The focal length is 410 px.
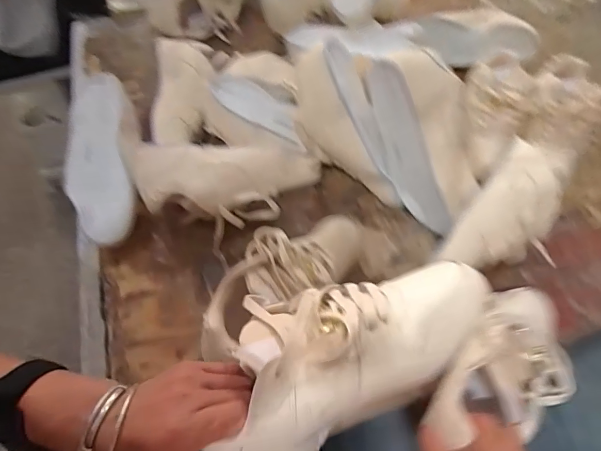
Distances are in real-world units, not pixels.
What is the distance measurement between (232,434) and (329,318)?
10.0cm

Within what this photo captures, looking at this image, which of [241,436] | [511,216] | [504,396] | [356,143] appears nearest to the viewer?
[241,436]

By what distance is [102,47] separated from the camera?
83.9cm

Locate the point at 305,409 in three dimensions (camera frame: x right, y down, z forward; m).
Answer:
(0.003, 0.121, 0.271)

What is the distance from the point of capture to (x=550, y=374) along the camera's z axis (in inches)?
16.23

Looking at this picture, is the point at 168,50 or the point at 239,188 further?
the point at 168,50

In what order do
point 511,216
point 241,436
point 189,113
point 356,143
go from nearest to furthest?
point 241,436 < point 511,216 < point 356,143 < point 189,113

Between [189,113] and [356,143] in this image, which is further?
[189,113]

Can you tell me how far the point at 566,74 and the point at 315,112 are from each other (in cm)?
44.6

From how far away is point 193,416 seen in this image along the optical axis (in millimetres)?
272

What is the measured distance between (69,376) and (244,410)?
15.2 centimetres

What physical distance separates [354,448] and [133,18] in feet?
3.009

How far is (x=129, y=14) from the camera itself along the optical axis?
0.904m

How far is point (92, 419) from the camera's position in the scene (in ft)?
0.980

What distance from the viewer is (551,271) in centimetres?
56.2

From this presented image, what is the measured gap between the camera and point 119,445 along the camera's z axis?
28.5 centimetres

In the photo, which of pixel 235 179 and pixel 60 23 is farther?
pixel 60 23

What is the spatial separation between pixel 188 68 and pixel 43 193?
138.6cm

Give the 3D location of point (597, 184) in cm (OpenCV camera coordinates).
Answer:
(46.5, -6.4, 64.7)

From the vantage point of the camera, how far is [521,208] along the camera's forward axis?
484 millimetres

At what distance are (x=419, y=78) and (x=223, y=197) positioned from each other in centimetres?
27.9

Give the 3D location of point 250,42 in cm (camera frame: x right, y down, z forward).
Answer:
(-10.2, -37.3, 83.9)

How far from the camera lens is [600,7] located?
3.120 ft
